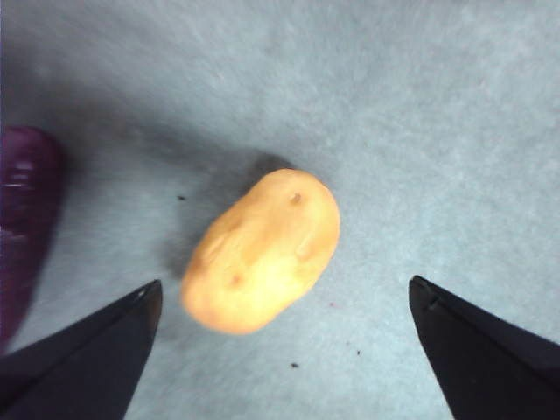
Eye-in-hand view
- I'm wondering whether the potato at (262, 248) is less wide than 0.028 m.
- no
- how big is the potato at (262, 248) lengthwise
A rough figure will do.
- 0.09 m
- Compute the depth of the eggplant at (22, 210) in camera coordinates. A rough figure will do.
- 0.20 m
